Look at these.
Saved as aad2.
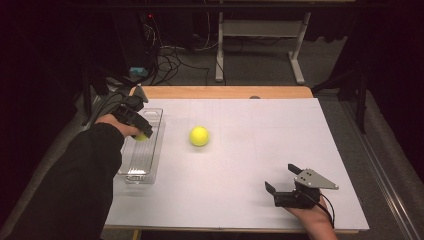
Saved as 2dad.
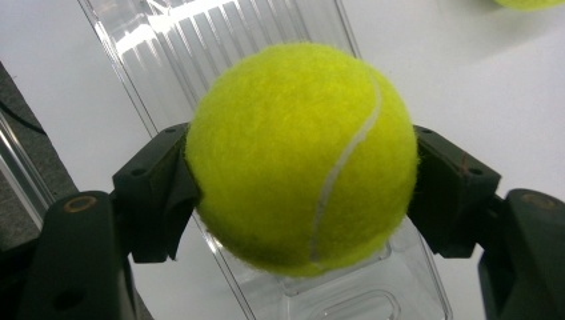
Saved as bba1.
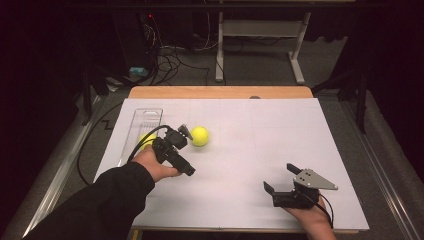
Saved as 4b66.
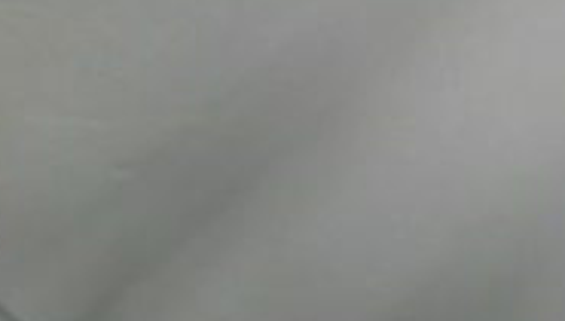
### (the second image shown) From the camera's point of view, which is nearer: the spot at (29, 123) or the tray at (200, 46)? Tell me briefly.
The closer one is the tray at (200, 46).

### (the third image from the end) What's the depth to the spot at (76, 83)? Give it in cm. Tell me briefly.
The camera is 19.2 centimetres from the spot at (76, 83).

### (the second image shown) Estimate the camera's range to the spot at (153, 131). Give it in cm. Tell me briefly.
Depth: 20.0 centimetres.

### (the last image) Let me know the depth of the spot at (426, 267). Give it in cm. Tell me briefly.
Looks like 19.4 centimetres.

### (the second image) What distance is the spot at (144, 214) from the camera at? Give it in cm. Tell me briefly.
Roughly 7.4 centimetres from the viewpoint.

